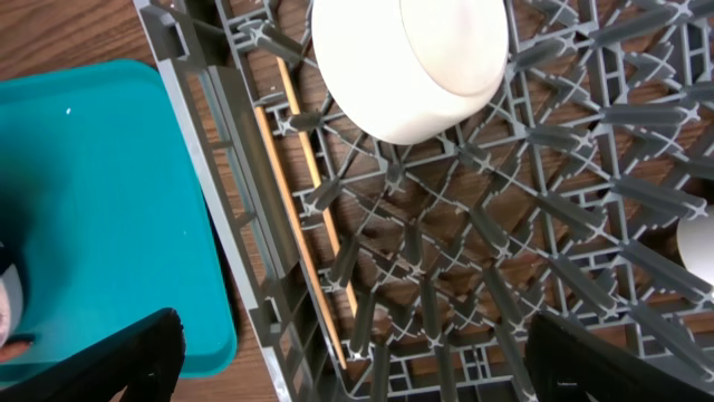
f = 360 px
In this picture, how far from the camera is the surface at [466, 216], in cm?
29.9 centimetres.
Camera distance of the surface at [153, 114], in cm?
32.0 centimetres.
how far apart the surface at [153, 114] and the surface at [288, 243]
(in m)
0.170 metres.
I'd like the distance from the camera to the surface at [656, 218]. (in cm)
26.4 centimetres.
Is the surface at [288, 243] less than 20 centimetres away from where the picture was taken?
No.
